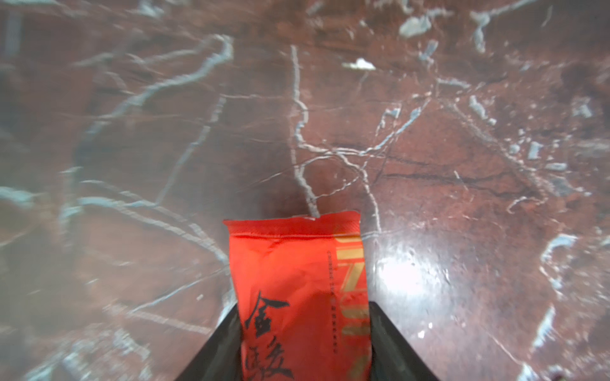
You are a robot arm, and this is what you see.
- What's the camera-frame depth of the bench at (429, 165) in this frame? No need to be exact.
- 10 cm from the camera.
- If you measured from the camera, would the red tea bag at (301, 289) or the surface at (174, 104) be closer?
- The red tea bag at (301, 289) sits closer.
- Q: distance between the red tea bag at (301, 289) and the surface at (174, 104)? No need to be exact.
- It's about 11 cm.
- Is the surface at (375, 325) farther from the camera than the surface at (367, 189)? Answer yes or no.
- no
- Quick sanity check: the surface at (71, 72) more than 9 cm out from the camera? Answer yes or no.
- yes
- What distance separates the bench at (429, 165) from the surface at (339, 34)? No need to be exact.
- The distance is about 7 cm.
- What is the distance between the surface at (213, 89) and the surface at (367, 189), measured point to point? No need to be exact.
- Approximately 9 cm.
